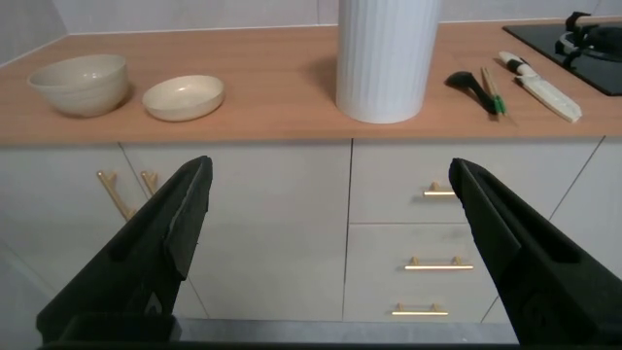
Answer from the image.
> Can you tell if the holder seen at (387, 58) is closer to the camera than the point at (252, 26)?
yes
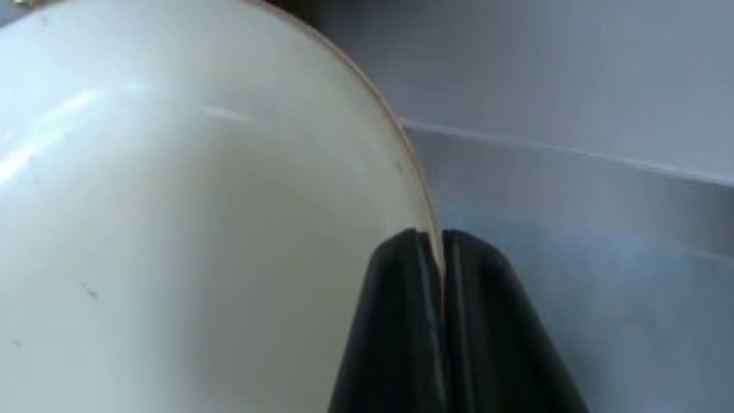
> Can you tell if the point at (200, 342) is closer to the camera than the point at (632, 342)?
yes
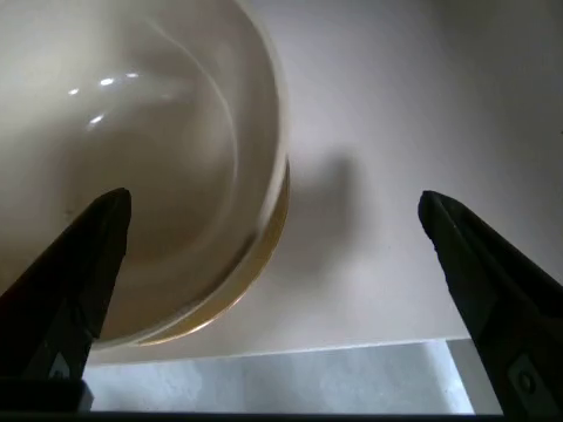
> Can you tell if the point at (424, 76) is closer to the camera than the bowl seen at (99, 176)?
no
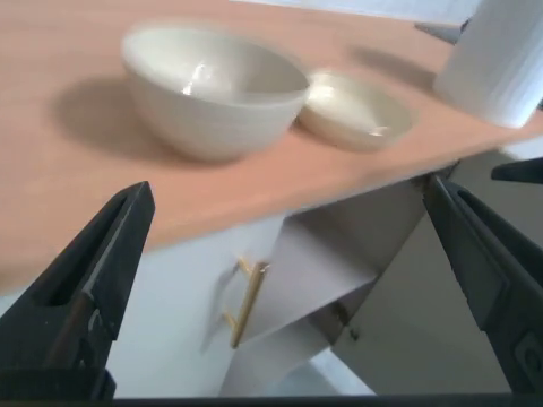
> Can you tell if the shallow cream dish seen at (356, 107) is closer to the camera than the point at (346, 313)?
yes
